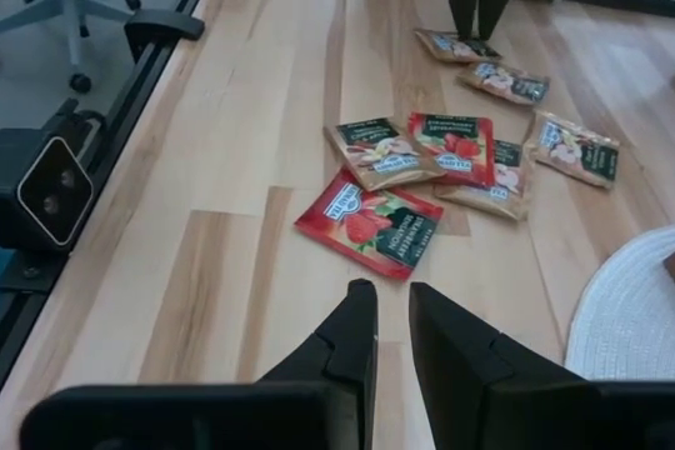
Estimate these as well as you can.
width across the sachets - 7 centimeters
viewer distance to the sachets - 25 centimeters
